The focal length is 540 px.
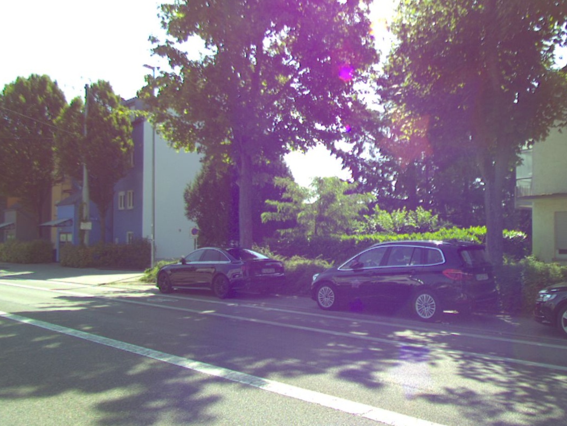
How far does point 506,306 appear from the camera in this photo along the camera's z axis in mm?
11439

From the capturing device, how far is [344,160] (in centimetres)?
3621

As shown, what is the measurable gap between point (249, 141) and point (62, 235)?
23.3 m

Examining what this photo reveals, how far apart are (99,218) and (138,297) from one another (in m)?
23.7

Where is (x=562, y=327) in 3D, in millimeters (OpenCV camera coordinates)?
(4674, 1860, 8459)

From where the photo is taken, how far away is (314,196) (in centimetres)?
2458

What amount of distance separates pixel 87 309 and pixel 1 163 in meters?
31.2

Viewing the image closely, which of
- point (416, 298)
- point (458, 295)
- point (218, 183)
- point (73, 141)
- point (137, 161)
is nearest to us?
point (458, 295)

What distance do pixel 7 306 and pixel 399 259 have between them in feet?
29.4

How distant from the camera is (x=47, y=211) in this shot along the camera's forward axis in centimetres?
4739

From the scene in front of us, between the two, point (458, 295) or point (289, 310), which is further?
point (289, 310)

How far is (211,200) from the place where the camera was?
26.0 metres

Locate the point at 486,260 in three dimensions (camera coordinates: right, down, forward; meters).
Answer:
(4.26, 0.96, 10.85)

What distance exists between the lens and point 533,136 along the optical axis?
12.1m

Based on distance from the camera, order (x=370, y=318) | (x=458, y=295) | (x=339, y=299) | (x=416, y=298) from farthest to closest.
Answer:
(x=339, y=299)
(x=370, y=318)
(x=416, y=298)
(x=458, y=295)

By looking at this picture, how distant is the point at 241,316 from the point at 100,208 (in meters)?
25.4

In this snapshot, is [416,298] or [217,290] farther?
[217,290]

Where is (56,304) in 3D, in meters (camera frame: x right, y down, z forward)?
(-5.45, 2.17, 13.77)

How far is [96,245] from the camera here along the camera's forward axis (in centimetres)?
3386

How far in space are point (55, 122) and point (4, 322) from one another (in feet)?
86.5

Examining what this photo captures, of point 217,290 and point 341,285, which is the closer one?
point 341,285

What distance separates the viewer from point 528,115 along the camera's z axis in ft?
38.3

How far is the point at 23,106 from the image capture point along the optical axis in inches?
1583
